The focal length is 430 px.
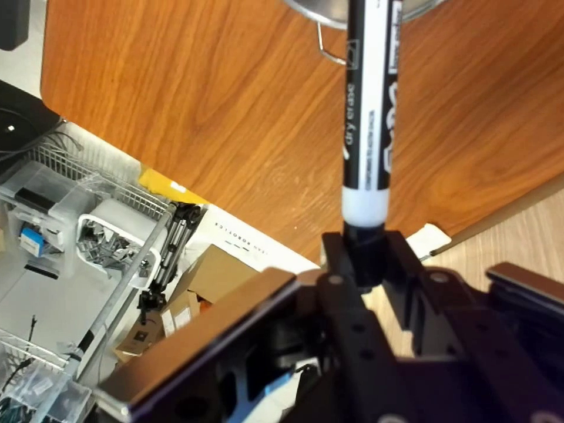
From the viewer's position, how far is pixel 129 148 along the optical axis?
1.227 feet

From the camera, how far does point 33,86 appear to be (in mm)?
1341

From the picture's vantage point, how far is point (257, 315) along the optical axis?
0.342ft

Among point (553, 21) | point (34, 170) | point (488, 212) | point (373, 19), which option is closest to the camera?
point (373, 19)

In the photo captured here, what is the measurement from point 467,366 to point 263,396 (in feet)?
0.150

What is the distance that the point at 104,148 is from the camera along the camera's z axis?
1.388 meters

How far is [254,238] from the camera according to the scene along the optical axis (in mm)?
1440

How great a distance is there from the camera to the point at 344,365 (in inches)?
3.48

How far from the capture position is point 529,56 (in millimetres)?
223

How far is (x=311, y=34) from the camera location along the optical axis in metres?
0.252

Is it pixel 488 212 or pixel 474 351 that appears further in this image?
pixel 488 212

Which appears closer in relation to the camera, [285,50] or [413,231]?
[285,50]

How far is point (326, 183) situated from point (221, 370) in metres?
0.252

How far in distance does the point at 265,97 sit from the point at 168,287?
156.8 cm

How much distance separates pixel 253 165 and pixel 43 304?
1.686 m

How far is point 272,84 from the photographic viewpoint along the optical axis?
284 millimetres

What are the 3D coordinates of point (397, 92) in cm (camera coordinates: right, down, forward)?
(7.1, -7.3, 26.1)

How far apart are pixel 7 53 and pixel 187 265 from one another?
0.878m

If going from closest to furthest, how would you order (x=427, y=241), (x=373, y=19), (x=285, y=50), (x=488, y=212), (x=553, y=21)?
(x=373, y=19), (x=553, y=21), (x=285, y=50), (x=488, y=212), (x=427, y=241)

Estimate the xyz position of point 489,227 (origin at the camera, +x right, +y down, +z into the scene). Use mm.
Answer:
(152, 11, 312)

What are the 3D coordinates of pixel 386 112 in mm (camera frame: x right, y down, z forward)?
(34, -32, 137)

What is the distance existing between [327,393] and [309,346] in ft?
0.095

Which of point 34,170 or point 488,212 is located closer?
point 488,212
